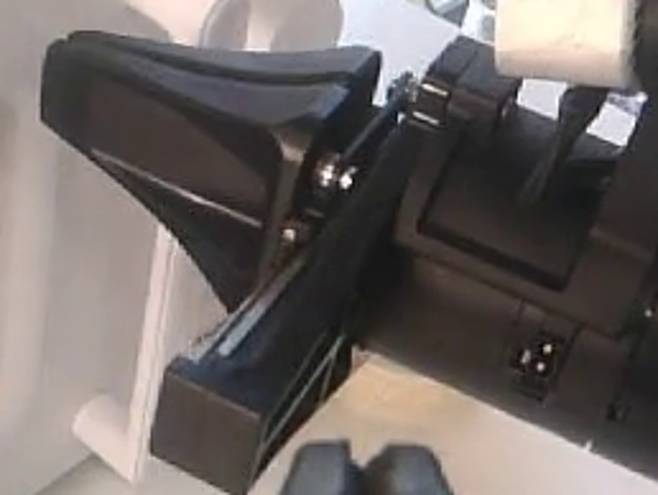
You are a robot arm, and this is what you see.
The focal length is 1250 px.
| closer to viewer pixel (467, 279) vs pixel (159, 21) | Pixel (467, 279) |
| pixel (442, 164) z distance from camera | 28.1 cm |
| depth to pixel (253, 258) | 29.8 cm |
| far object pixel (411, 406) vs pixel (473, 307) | Pixel (411, 406) |
